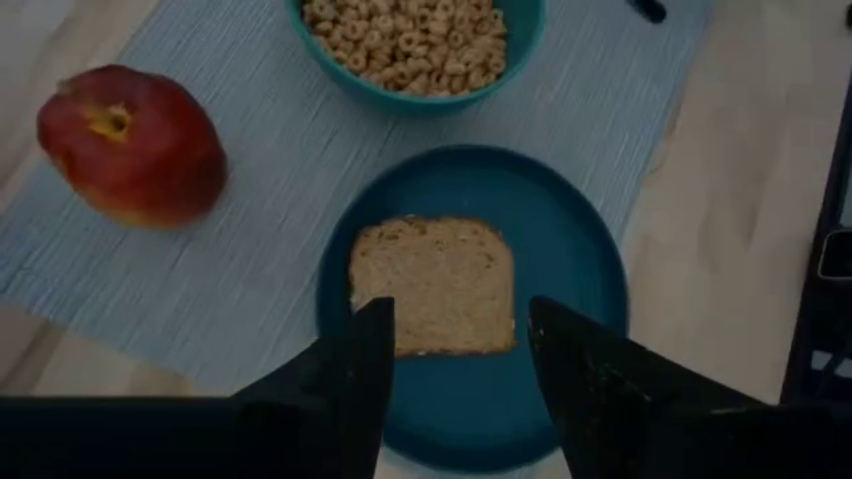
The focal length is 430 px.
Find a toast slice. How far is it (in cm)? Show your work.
Position in the image: (433, 264)
Endpoints: (352, 287), (513, 284)
Size in pixels = √((513 − 352)² + (287 − 284)²) = 161 px
Real size ≈ 10.8 cm
Depth = focal length × real size ÷ size in pixels = 430 × 10.8 ÷ 161 = 28.8 cm
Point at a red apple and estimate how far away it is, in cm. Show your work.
Position in the image: (128, 140)
Endpoints: (81, 194), (191, 96)
Size in pixels = √((191 − 81)² + (194 − 96)²) = 147 px
Real size ≈ 6.9 cm
Depth = focal length × real size ÷ size in pixels = 430 × 6.9 ÷ 147 = 20.2 cm
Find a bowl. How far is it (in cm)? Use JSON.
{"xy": [374, 97], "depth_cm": 24.3}
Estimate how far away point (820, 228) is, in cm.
37.7
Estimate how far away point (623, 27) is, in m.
0.362
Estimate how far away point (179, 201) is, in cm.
21.4
